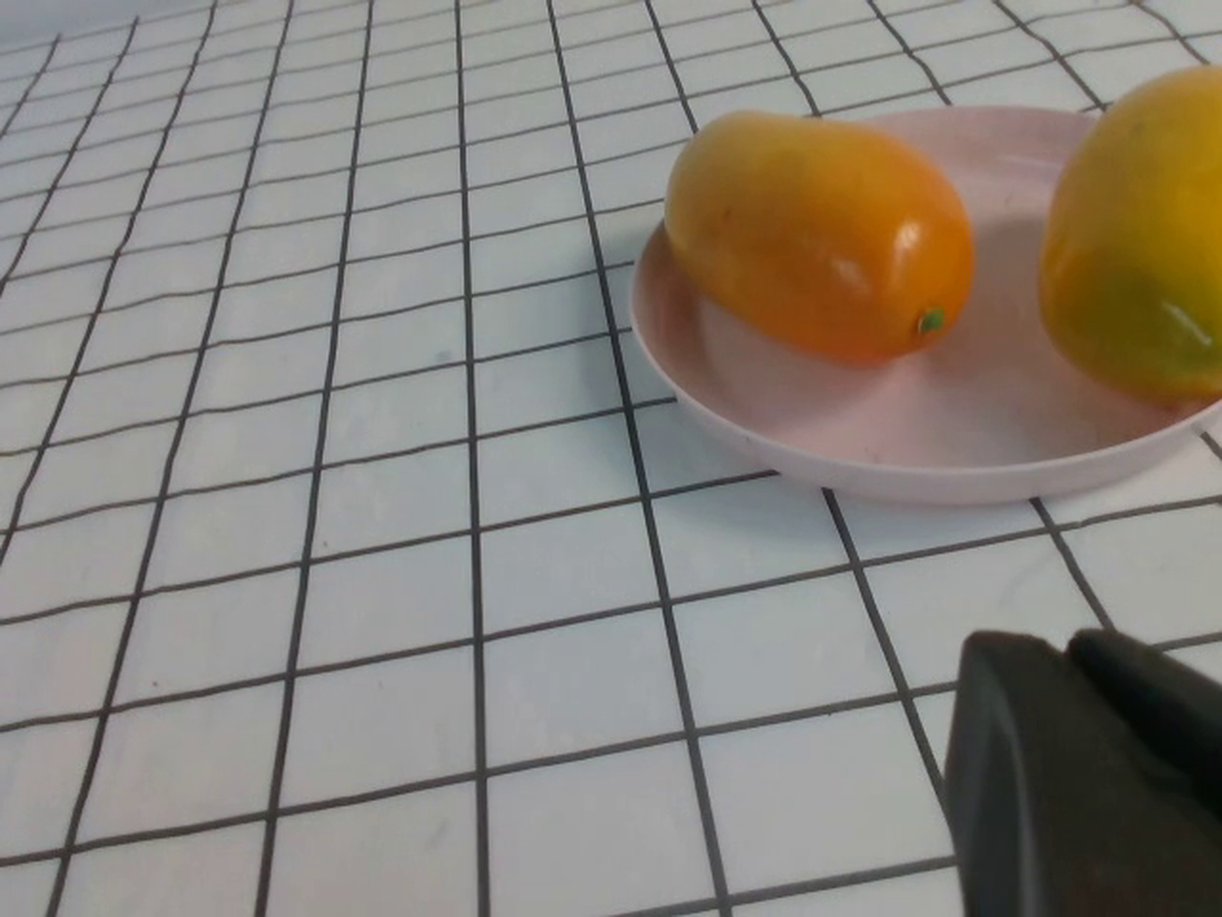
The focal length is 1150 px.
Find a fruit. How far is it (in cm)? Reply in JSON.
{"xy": [821, 230], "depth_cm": 29.6}
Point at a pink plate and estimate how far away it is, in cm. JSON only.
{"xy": [982, 419], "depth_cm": 30.6}
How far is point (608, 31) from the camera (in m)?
0.543
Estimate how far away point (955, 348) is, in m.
0.328
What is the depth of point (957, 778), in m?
0.116
